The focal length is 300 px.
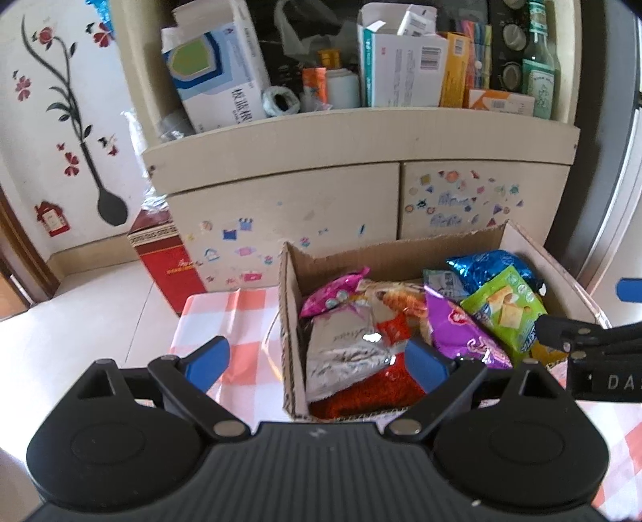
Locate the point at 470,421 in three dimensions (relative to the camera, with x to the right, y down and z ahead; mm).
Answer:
(36, 36, 57)

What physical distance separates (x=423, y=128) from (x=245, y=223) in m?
0.221

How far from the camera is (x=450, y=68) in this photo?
0.244 metres

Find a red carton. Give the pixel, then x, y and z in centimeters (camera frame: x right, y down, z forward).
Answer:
(169, 261), at (-31.5, -1.8, 58.1)

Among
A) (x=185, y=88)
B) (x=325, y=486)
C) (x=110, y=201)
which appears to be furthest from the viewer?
(x=110, y=201)

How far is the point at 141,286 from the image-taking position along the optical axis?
842 mm

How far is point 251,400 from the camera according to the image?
0.270m

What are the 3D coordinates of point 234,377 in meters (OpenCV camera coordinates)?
(-0.087, 0.113, 0.290)

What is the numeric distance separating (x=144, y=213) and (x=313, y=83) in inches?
19.40

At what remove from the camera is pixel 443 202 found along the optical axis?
0.326m

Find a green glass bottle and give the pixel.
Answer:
(539, 76)

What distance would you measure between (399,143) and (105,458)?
317 mm

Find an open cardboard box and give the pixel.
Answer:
[290, 320]

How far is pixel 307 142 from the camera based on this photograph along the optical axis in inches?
10.82

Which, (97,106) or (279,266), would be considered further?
(97,106)

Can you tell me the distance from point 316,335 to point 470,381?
18.2cm

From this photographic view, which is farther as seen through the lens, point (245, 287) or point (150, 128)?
point (245, 287)

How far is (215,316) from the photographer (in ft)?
1.201

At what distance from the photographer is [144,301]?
2.598ft

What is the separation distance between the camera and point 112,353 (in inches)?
25.84
